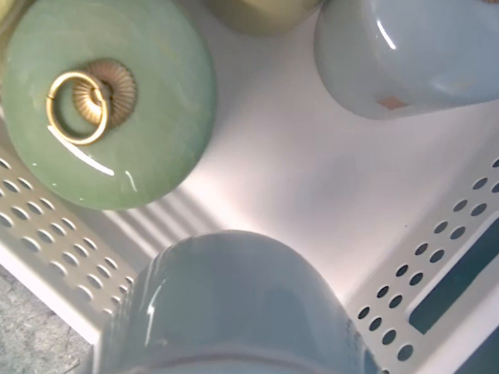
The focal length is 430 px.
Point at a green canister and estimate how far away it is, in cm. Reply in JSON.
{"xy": [107, 88], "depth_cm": 14.3}
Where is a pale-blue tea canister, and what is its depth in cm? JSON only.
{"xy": [447, 14], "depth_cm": 15.3}
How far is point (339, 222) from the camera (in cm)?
25.4
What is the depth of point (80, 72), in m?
0.142
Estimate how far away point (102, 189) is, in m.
0.159
